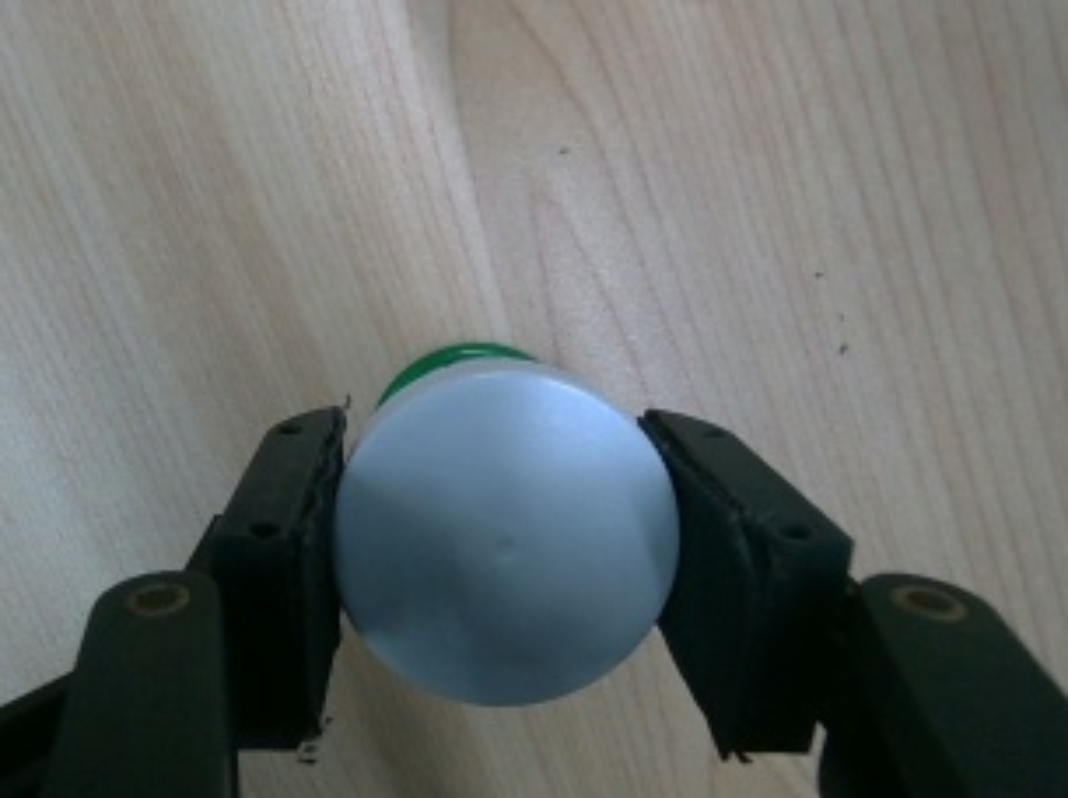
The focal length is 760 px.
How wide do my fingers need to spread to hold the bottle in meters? 0.038 m
